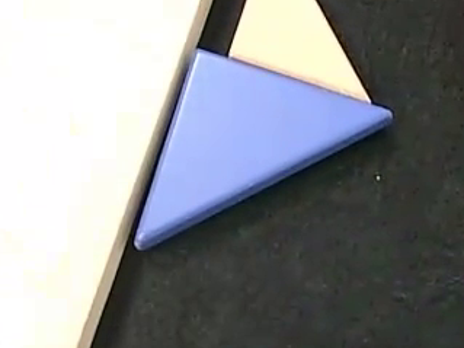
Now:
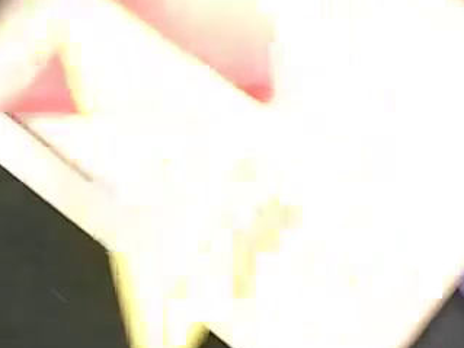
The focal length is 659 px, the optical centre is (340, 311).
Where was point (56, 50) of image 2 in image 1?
out of view
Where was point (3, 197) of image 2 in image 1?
out of view
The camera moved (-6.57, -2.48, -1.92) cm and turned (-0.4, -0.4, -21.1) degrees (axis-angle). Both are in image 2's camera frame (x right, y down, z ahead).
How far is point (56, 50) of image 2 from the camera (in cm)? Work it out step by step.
Same point in image 1: out of view, so can't triangulate
Depth by eye: about 16.6 cm
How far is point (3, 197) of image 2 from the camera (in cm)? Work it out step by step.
Same point in image 1: out of view, so can't triangulate
Depth by eye: about 16.5 cm
